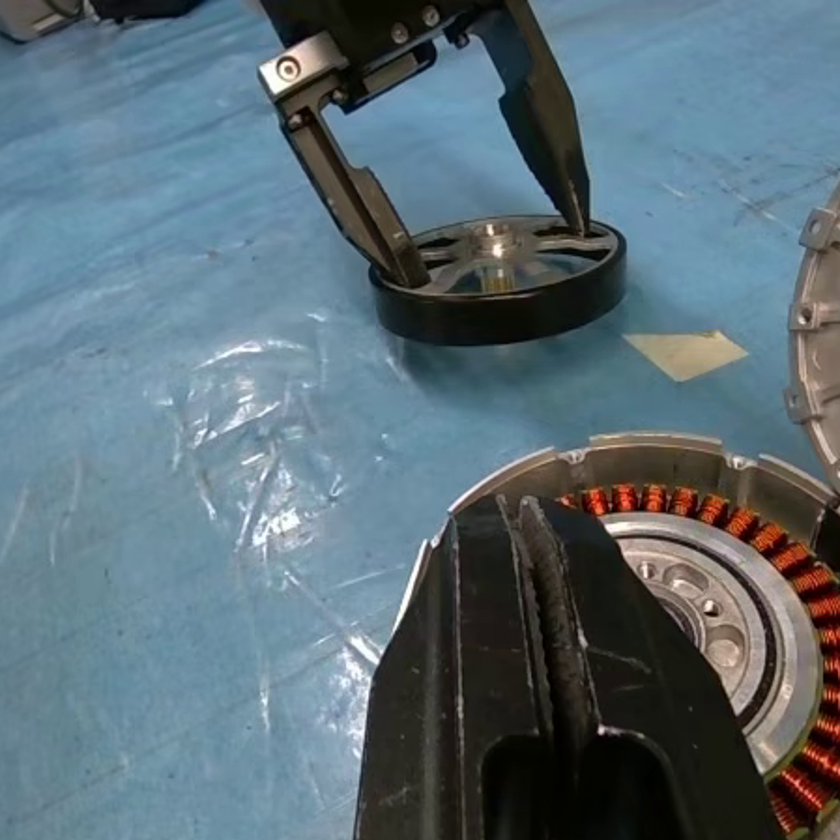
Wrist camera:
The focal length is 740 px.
From the camera, how far is the small pale scrap (mm)? Roughly is fine. -> approx. 228 mm
